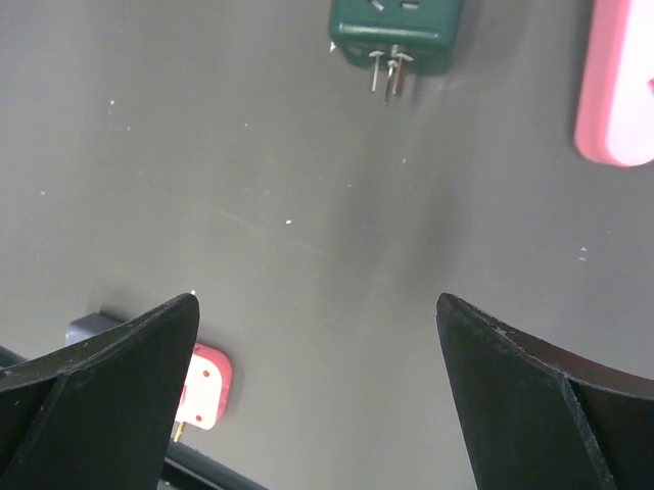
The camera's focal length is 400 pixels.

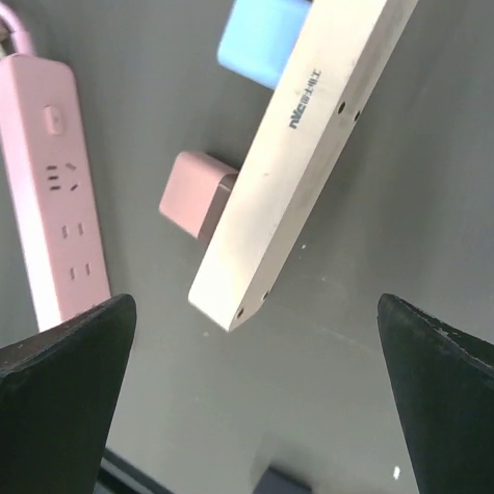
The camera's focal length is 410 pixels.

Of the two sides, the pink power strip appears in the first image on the right.
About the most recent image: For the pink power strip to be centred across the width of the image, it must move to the right.
